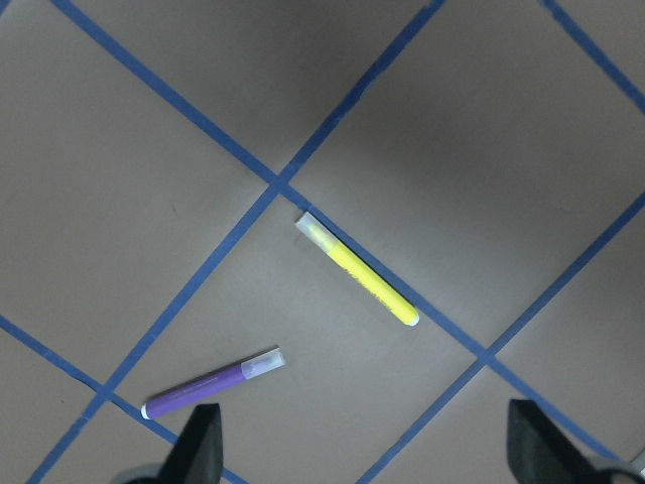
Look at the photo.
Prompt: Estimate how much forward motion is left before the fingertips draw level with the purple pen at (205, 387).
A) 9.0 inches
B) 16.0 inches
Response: A

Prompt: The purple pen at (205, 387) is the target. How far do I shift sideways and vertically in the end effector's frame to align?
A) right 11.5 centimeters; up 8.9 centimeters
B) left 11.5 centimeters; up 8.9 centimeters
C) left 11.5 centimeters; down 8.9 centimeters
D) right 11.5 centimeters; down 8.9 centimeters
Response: C

